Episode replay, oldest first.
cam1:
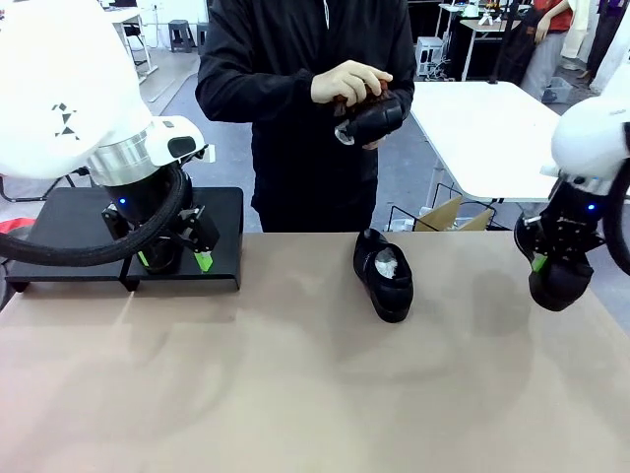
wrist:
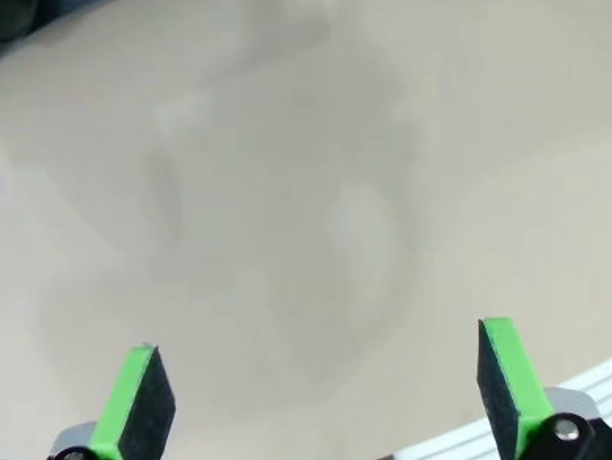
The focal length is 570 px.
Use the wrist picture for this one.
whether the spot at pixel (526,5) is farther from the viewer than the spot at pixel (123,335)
no
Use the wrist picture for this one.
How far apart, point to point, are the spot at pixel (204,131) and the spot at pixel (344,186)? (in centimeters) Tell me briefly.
Approximately 9.2cm.
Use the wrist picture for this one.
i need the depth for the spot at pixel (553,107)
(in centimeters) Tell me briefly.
Around 34.1cm.
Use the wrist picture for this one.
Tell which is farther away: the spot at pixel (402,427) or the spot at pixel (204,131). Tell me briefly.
Farther: the spot at pixel (402,427)
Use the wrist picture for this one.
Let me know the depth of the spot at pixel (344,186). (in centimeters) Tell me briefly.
Close to 35.1cm.
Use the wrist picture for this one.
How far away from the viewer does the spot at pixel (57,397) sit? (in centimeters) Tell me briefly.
The camera is 39.2cm from the spot at pixel (57,397).
